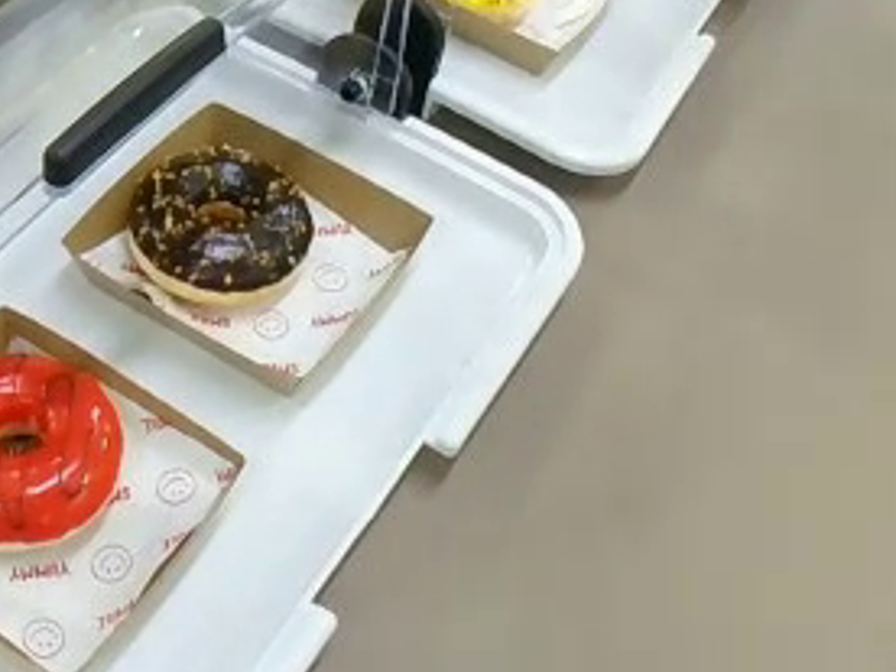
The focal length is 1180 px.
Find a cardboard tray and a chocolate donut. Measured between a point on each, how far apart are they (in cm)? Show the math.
Cardboard tray: pixel (387, 219), depth ≈ 60.7 cm
Chocolate donut: pixel (222, 228), depth ≈ 57.5 cm
Offset in the image plane ≈ 8.4 cm
Depth offset = 60.7 - 57.5 = 3.2 cm
Straight-line distance = sqrt(offset in the image plane^2 + depth offset^2) = sqrt(8.4^2 + 3.2^2) = 9.0 cm
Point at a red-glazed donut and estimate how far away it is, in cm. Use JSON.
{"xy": [17, 439], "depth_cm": 49.8}
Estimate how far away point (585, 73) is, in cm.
71.7
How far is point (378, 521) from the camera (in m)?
0.537
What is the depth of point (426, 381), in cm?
57.2
